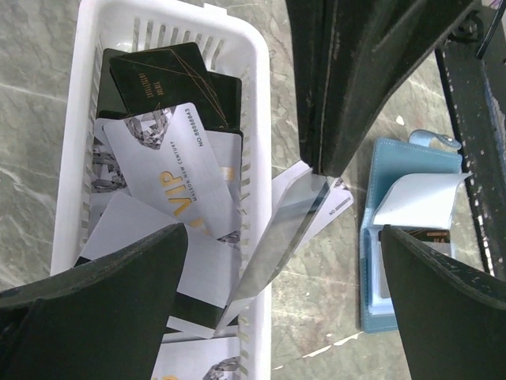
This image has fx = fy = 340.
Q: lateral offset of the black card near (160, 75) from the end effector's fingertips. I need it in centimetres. Left 7.8 cm.
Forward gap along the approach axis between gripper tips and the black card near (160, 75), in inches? 4.1 in.
